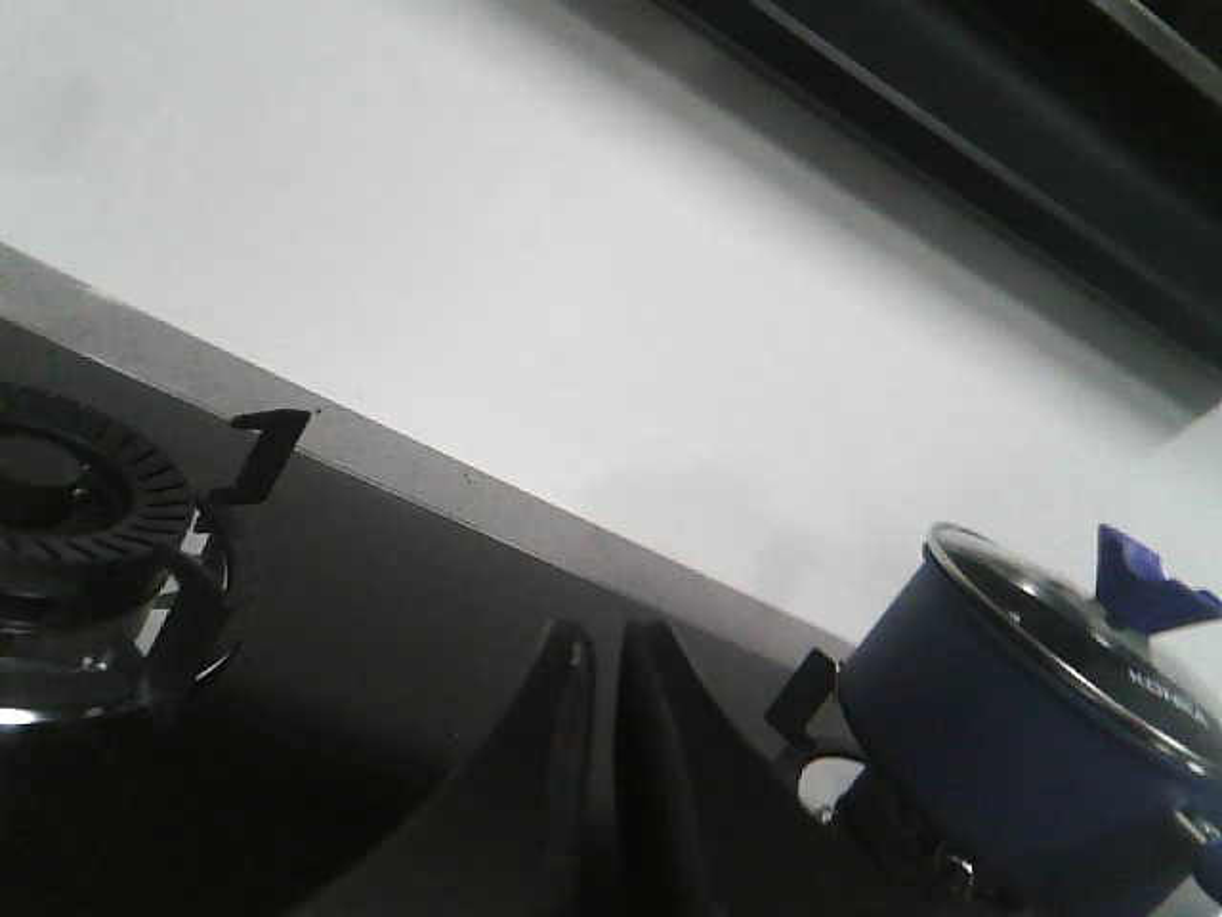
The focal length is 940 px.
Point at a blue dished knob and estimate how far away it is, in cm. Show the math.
Position in the image: (1138, 597)
Opposite edges: (1121, 627), (1162, 569)
Apparent span = sqrt((1162 - 1121)**2 + (627 - 569)**2) = 71 px
Actual span ~ 3.0 cm
Depth = focal length * actual span / apparent span = 940 * 3.0 / 71 = 39.7 cm
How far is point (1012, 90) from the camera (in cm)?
52.6
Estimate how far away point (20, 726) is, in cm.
27.0
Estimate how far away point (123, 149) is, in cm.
51.6
